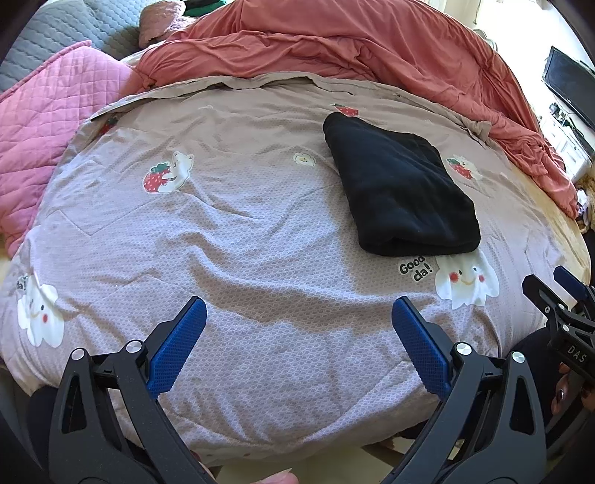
What's the depth to the surface at (379, 123)? Give it in centimetres. Digits only.
44.0

Is the surface at (181, 283) less than 10 centimeters out from the lens? (Y/N)
N

depth from camera for the surface at (103, 183)
Give it in centimetres. Digits only.
27.8

How far away does the surface at (207, 274) sit from the point where this was shot? Give it in centimetres. Digits only.
21.4

Which is nearer in depth, the surface at (399, 360) or the surface at (454, 375)?
surface at (454, 375)

